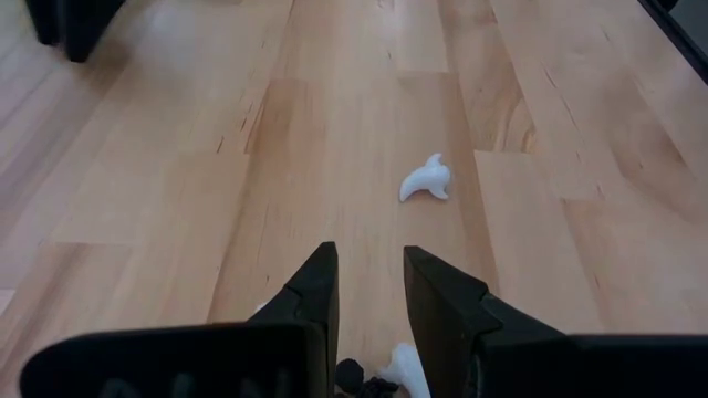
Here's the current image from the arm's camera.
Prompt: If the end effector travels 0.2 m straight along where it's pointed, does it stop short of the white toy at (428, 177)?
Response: No.

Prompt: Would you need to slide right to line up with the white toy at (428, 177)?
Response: Yes.

